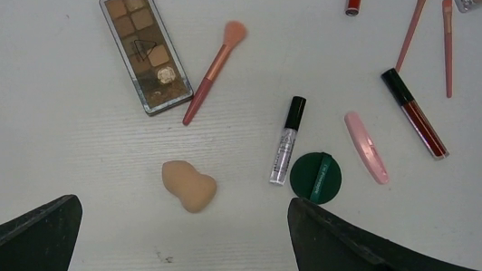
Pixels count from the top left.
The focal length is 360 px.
So how far away from us is the pink stick seen at (x=365, y=147) in this picture? Reply in plain English.
Measured from the camera, the pink stick seen at (x=365, y=147) is 351 millimetres away.

So how far away from us is the pink brush seen at (x=215, y=72) in this picture? Reply in plain English.
Measured from the camera, the pink brush seen at (x=215, y=72) is 352 millimetres away.

So how far away from us is the dark-green disc seen at (x=315, y=178) in this picture? Reply in plain English.
Measured from the camera, the dark-green disc seen at (x=315, y=178) is 347 millimetres away.

So how far away from us is the brown palette seen at (x=144, y=48) in this picture? Reply in plain English.
Measured from the camera, the brown palette seen at (x=144, y=48) is 354 millimetres away.

So how far away from us is the dark-red stick seen at (x=414, y=111) in this picture? Reply in plain English.
Measured from the camera, the dark-red stick seen at (x=414, y=111) is 350 millimetres away.

So how far away from us is the beige sponge seen at (x=188, y=186) in this picture? Reply in plain English.
Measured from the camera, the beige sponge seen at (x=188, y=186) is 321 millimetres away.

What left-right shift would put the TCP in line with the pink brush seen at (x=215, y=72)? Reply in plain English.
The lateral move that lines the hand up with the pink brush seen at (x=215, y=72) is 22 millimetres to the right.

